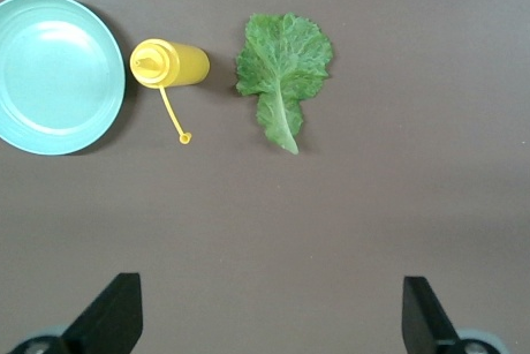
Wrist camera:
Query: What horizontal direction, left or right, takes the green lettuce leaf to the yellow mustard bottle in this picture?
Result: left
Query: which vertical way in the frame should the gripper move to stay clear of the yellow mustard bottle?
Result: down
